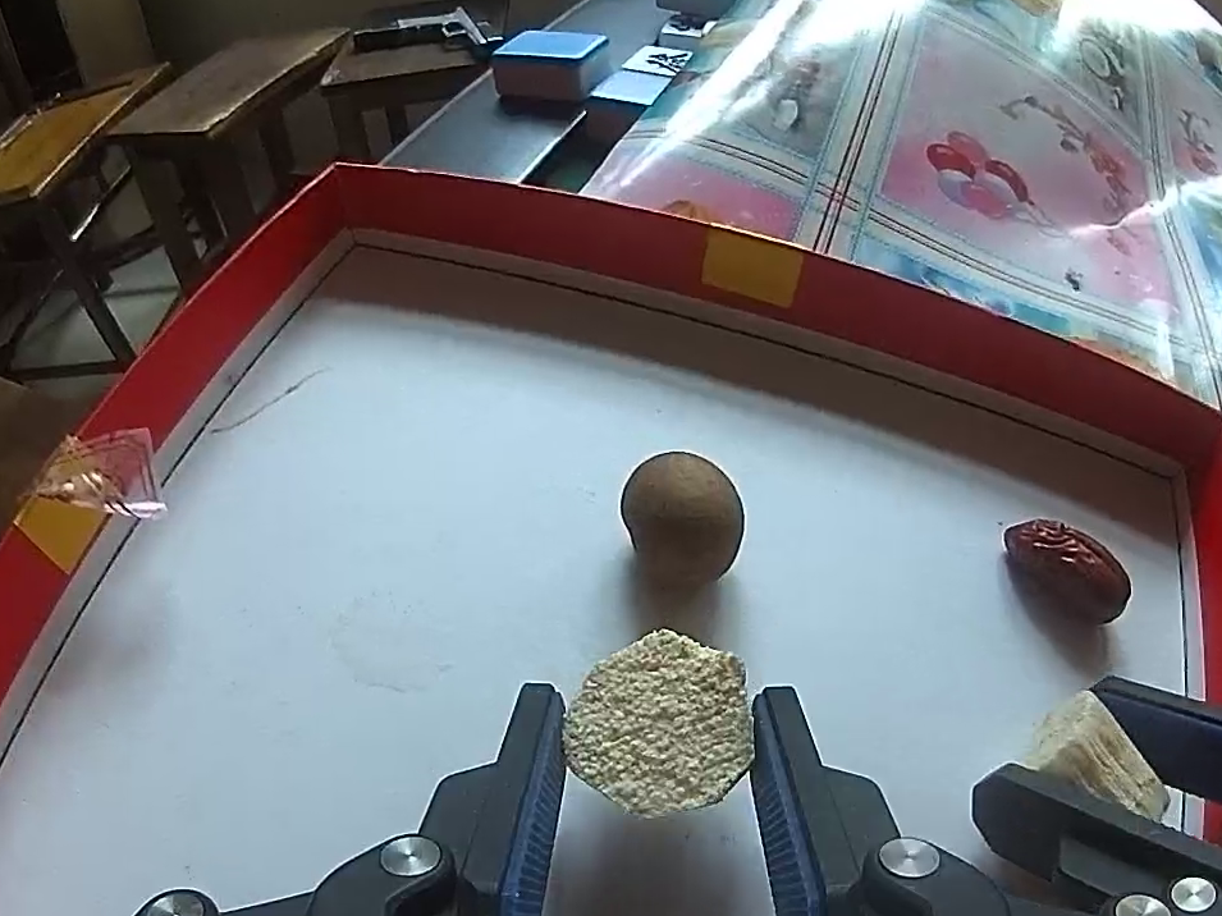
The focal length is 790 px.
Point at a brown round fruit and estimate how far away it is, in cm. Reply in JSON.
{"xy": [681, 516], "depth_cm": 14.8}
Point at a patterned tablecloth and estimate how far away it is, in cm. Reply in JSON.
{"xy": [1049, 113], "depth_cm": 28.2}
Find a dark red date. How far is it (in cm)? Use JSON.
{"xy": [1069, 569], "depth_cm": 15.7}
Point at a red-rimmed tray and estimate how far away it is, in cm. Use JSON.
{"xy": [973, 317], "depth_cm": 18.2}
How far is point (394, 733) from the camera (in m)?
0.14
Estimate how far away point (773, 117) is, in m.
0.25
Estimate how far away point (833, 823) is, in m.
0.09
